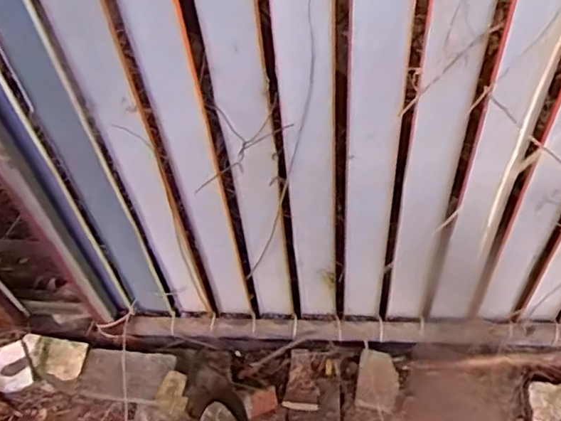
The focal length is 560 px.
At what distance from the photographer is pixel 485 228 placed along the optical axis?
105.5 centimetres

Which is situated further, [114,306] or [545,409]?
[114,306]

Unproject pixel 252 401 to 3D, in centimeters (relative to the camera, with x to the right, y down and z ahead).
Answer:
(-6.1, 40.7, 119.3)

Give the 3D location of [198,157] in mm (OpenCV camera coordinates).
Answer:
(-143, -92, 979)

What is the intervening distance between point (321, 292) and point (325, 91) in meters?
0.578

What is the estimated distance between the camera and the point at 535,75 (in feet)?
2.610

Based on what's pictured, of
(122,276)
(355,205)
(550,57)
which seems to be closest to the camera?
(550,57)

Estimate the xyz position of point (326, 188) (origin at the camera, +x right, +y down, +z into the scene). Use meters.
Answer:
(0.084, -0.039, 1.014)

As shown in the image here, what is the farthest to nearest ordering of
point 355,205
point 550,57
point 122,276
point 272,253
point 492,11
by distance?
point 122,276
point 272,253
point 355,205
point 550,57
point 492,11

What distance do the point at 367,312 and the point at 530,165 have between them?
570mm

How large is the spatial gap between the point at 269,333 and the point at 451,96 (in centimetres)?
80.6

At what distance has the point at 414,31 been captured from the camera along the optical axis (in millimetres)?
739

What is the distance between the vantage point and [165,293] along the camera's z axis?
133.8 cm

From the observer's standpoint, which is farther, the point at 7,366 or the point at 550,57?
the point at 7,366

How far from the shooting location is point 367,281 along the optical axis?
1.249 meters

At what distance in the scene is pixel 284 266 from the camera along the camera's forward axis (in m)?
1.216

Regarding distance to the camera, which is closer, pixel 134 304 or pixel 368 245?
pixel 368 245

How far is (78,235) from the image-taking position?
1197 mm

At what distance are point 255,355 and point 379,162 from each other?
2.237ft

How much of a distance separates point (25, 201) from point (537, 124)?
897mm

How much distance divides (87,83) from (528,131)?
677 millimetres

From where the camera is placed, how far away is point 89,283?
1285 mm

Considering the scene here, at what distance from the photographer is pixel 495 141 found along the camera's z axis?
0.880m
